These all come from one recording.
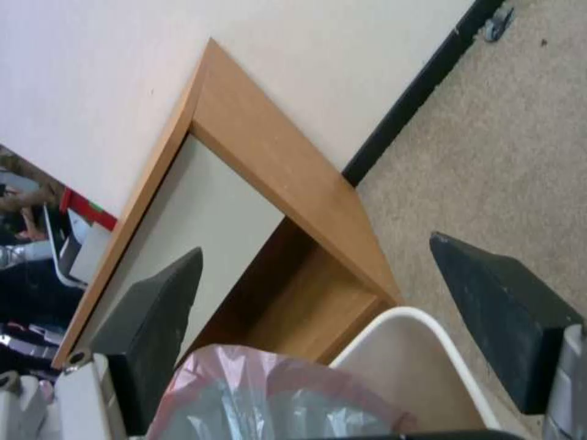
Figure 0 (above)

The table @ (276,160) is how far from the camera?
Approx. 49.2 centimetres.
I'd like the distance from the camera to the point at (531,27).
Approx. 60.0 centimetres.
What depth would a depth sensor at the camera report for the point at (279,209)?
Approx. 44.0 centimetres.
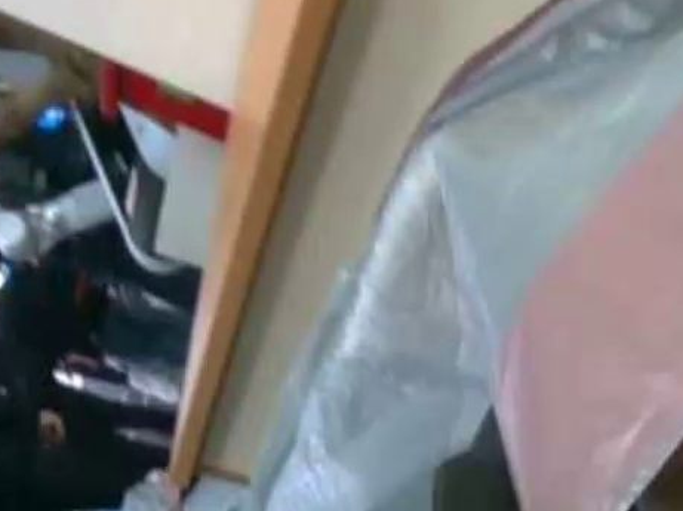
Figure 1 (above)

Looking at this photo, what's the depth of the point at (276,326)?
Approx. 44.1 centimetres.
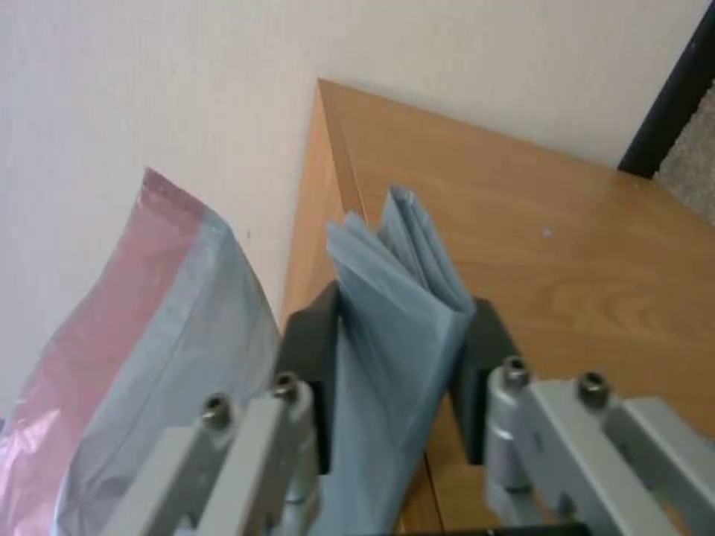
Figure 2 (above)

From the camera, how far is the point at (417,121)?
Approx. 37.2 centimetres.
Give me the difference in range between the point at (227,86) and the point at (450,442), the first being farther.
Approx. 22.3 centimetres.
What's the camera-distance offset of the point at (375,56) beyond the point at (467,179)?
Approx. 6.8 centimetres.
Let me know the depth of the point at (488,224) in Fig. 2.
Approx. 26.6 centimetres.
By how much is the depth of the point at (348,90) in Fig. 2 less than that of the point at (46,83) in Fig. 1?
101.0 centimetres.
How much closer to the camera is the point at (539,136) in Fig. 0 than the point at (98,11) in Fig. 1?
24.5 centimetres.
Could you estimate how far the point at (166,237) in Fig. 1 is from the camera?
Approx. 124.2 centimetres.
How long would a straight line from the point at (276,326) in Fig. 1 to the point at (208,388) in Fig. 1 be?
Approx. 5.9 centimetres.
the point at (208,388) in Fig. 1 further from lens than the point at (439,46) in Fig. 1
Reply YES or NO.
YES.
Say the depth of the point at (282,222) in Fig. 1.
Approx. 39.4 centimetres.
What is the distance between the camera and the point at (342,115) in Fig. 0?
Approx. 76.2 centimetres.
